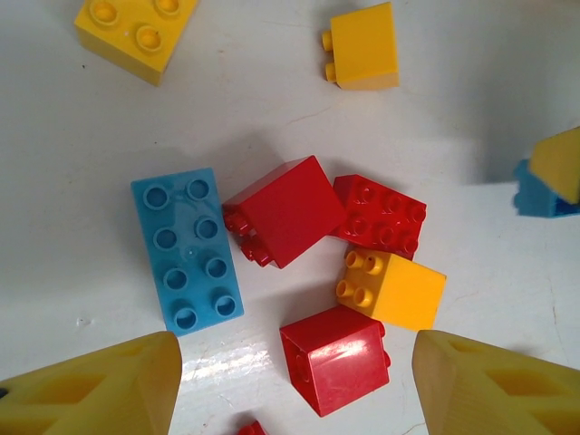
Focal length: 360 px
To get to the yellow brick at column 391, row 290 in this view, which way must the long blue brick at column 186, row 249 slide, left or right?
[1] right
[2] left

1

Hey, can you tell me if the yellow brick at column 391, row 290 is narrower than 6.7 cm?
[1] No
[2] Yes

2

